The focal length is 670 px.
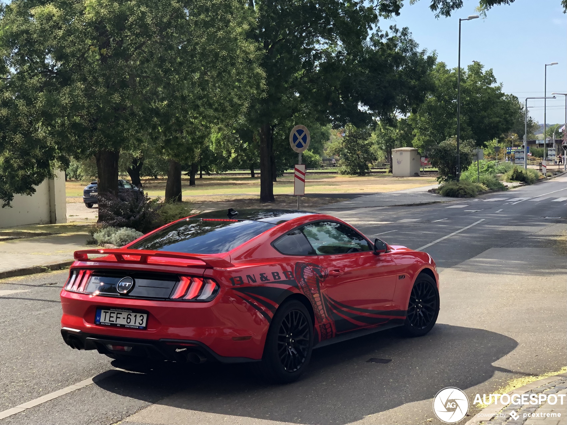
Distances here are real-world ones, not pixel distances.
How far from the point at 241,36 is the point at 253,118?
22.4 feet

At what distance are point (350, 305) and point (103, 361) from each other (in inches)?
93.2

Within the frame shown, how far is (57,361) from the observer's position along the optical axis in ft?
20.5

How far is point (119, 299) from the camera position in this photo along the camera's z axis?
5230mm

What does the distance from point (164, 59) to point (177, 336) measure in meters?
16.6

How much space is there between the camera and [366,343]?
7.06 meters

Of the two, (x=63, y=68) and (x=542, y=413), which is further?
(x=63, y=68)

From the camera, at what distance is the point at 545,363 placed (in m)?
6.13

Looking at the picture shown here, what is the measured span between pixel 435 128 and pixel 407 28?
40347mm

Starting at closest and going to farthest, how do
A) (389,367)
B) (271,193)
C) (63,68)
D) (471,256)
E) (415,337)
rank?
1. (389,367)
2. (415,337)
3. (471,256)
4. (63,68)
5. (271,193)

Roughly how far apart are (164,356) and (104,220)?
13.3m

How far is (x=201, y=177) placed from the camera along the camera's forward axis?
252 ft

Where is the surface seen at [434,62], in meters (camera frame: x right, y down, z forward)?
(8.53, -8.47, 37.97)

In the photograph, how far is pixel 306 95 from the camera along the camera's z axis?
33844mm

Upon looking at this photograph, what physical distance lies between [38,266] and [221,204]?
21.8 m

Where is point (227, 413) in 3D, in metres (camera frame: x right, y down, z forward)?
(-0.40, 1.44, 4.82)

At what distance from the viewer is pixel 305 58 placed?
33.4 m

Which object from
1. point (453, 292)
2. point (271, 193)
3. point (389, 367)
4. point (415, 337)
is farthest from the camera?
point (271, 193)

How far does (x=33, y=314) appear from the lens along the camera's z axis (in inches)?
333

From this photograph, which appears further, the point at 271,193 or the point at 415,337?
the point at 271,193

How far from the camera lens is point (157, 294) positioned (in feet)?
16.9

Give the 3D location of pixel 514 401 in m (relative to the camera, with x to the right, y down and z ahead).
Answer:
(1.65, 1.34, 4.78)

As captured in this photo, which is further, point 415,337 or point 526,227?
point 526,227
